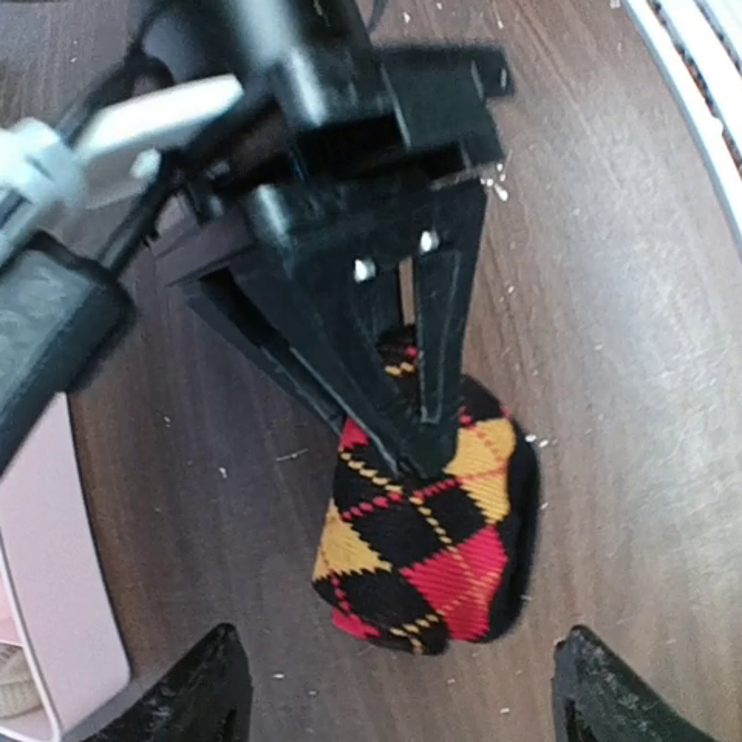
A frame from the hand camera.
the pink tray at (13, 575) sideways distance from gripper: 210 millimeters to the left
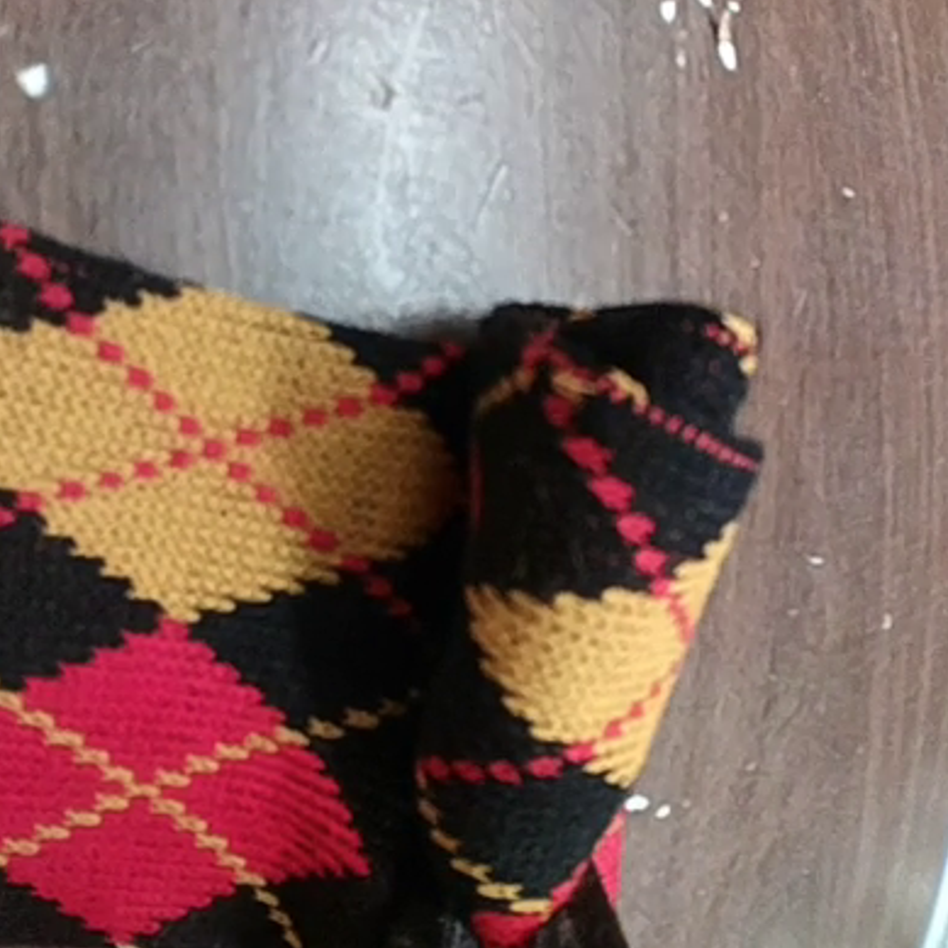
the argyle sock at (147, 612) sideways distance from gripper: 33 millimeters to the left
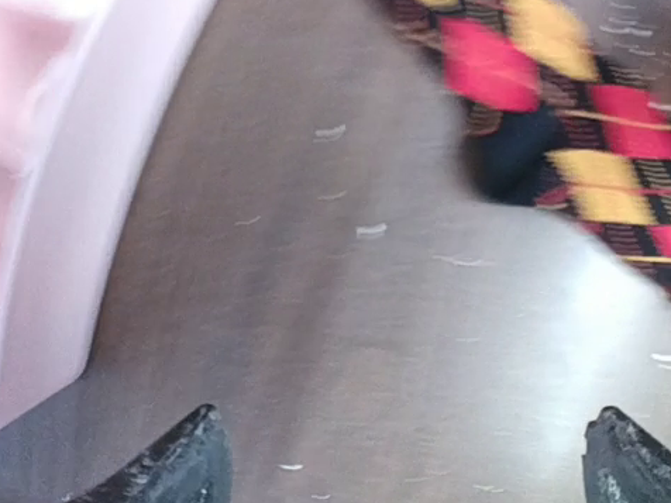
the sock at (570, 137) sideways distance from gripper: 75 millimeters to the right
